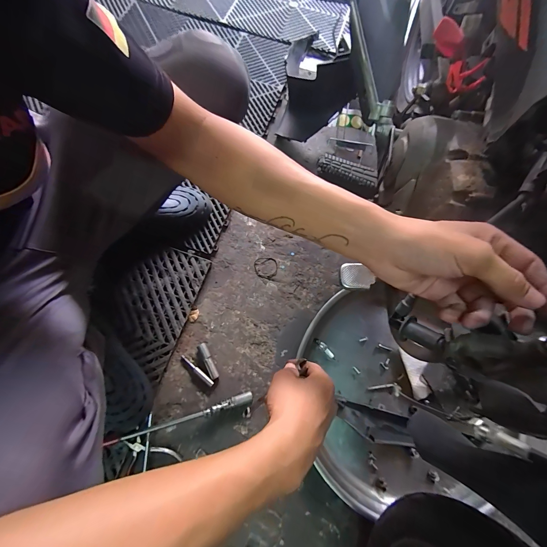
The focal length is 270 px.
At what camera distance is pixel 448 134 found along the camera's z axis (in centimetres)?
36.2

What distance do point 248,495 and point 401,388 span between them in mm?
512

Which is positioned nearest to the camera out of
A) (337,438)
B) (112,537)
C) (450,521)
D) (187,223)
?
(112,537)

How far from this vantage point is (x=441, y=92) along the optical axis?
423mm

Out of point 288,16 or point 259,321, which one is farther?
point 288,16

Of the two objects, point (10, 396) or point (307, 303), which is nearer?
point (10, 396)

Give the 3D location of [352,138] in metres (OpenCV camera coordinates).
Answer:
(0.235, -0.399, 0.816)

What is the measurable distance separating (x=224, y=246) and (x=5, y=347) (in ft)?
1.514

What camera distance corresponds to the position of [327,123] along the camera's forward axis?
31.14 inches

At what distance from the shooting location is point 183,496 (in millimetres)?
187

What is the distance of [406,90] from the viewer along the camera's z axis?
0.788m

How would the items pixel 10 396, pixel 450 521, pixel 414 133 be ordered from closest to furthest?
pixel 10 396
pixel 450 521
pixel 414 133

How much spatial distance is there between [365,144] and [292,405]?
0.772 meters

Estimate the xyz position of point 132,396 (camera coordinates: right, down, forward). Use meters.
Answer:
(-0.261, 0.228, 0.508)

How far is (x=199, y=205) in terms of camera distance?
0.658 m

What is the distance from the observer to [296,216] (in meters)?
0.283

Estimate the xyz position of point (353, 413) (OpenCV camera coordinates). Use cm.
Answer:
(16.9, 29.5, 58.0)

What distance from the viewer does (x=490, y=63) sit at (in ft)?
1.140

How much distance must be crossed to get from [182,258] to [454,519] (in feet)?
2.063

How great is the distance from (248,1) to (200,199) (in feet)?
3.027

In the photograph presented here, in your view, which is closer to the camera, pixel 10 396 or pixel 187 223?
pixel 10 396

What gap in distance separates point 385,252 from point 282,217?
110 millimetres

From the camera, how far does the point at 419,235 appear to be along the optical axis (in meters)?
0.225
